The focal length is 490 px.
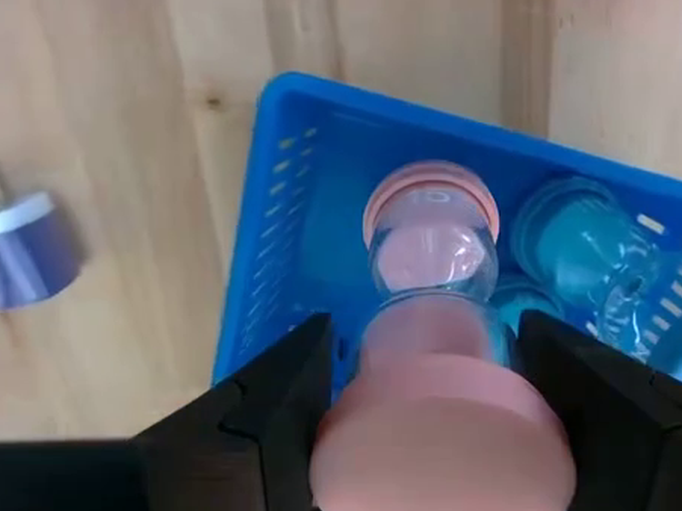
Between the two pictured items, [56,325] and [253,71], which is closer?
[253,71]

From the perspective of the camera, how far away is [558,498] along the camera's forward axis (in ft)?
0.247

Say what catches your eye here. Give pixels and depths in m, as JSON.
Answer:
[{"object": "blue tray", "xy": [272, 259], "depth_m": 0.170}]

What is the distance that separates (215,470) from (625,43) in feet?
0.623

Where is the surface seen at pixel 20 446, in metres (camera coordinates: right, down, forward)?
(-0.023, 0.014, 0.038)

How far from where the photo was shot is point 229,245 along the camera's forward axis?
0.207 m

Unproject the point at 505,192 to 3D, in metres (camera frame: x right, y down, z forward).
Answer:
(0.064, -0.024, 0.185)

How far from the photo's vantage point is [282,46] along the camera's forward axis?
176 mm

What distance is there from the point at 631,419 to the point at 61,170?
8.14 inches

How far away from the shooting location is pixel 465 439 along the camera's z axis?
7.4 cm

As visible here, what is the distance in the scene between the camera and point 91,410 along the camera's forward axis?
0.243 metres

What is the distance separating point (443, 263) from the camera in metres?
0.116

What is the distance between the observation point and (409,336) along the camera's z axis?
0.309 feet

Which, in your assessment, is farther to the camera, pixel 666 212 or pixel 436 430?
pixel 666 212

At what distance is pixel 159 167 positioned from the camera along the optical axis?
19.6cm

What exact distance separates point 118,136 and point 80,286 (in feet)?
0.224

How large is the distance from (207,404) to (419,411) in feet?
0.100

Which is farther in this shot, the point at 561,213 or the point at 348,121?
the point at 348,121
